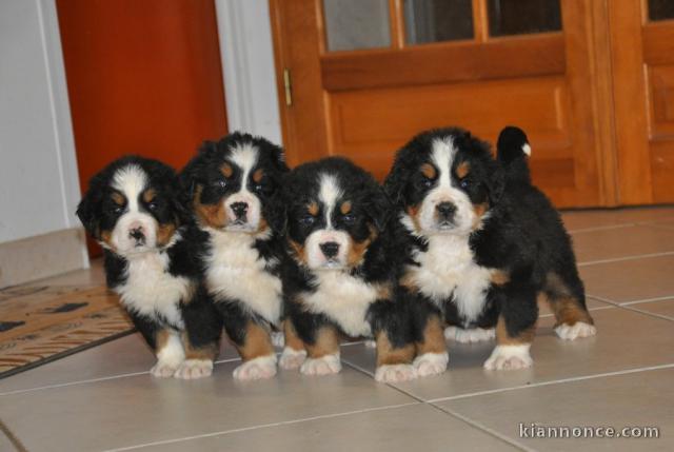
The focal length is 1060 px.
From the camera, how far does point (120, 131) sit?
5934 millimetres

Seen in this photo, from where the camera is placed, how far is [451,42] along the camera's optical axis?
5.68 metres

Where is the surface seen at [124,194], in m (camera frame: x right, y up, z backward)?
(-0.63, 0.09, -3.17)

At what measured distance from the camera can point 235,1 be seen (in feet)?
19.9

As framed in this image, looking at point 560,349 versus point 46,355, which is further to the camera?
point 46,355

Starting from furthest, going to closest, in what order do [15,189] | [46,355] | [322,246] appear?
[15,189] → [46,355] → [322,246]

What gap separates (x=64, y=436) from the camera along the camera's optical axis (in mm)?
2805

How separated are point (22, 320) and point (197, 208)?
151 cm

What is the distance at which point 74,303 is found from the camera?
4.64 meters

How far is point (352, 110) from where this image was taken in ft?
19.6

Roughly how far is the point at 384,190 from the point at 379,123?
2.91m

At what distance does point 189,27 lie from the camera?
6219 millimetres

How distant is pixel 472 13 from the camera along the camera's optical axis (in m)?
5.59

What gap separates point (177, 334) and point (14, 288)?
2114 millimetres

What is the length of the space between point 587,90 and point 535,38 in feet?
1.24

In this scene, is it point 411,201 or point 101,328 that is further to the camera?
point 101,328

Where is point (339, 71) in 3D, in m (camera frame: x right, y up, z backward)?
(0.01, 0.87, -5.96)

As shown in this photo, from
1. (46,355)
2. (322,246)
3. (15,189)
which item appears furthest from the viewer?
(15,189)

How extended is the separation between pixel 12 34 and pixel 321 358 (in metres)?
3.00

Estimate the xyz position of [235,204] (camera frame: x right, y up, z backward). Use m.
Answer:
(-0.30, 0.06, -3.10)

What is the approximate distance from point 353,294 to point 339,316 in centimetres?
9

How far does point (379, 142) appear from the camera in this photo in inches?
233
